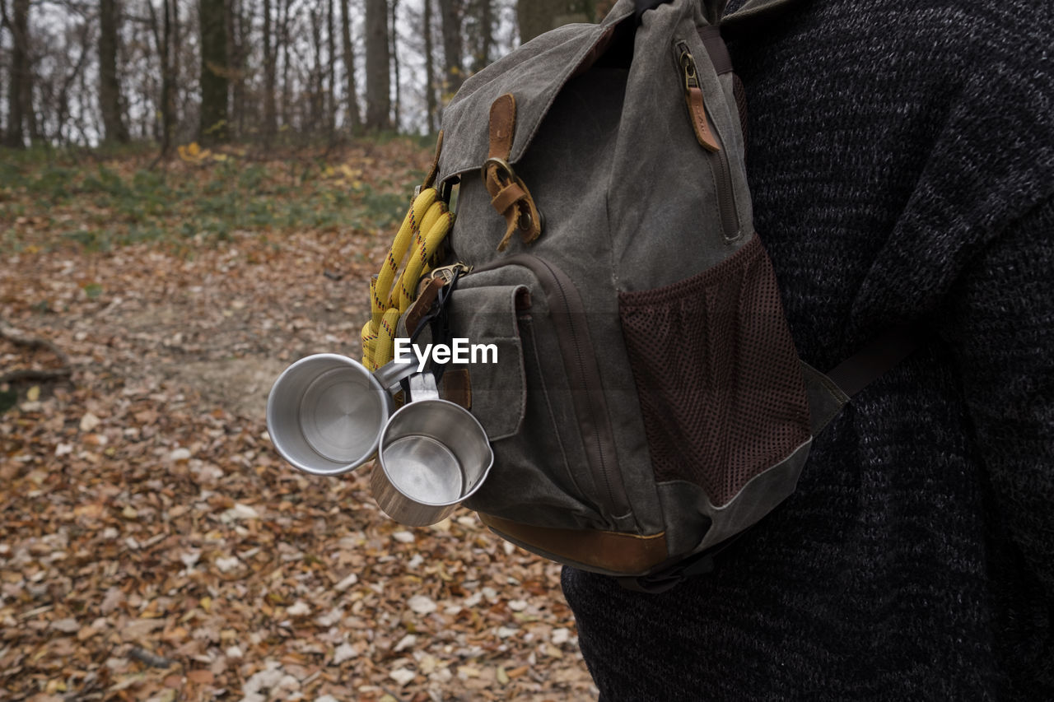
Would the small metal cup at (429, 458) go between two walls 200 mm apart? Yes or no?

Yes.

What's the overall length of the backpack zipper at (708, 142)?

147 mm.

Looking at the picture, what's the actual width of the zipper pull at (696, 101)?

12 mm.

